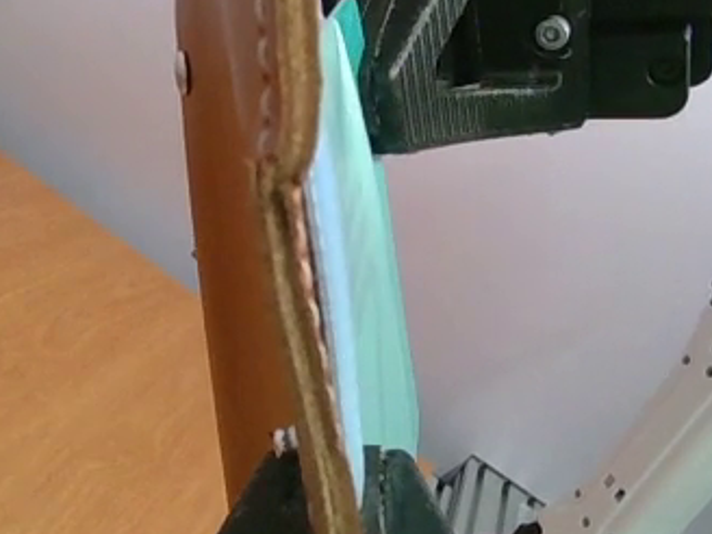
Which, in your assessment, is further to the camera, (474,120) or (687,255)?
(687,255)

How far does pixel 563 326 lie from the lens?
33.38 inches

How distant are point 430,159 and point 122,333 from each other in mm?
333

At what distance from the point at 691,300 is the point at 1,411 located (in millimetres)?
609

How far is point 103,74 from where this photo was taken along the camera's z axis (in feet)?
2.898

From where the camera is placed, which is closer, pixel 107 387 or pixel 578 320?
pixel 107 387

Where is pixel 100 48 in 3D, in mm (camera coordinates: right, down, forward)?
(-270, -231, 875)

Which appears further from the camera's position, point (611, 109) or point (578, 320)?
point (578, 320)

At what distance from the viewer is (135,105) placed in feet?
2.900

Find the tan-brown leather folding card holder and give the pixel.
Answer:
(257, 224)

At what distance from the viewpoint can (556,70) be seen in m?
0.177

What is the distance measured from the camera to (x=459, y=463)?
2.994ft

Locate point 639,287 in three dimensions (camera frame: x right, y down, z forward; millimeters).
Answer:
(269, 19, 820)

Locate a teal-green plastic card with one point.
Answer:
(376,265)

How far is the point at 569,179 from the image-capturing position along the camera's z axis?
31.67 inches

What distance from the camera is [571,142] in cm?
79.4

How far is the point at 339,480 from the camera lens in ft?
0.239

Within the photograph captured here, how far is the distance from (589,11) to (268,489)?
0.139 m

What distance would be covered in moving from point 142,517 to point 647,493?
0.330 m
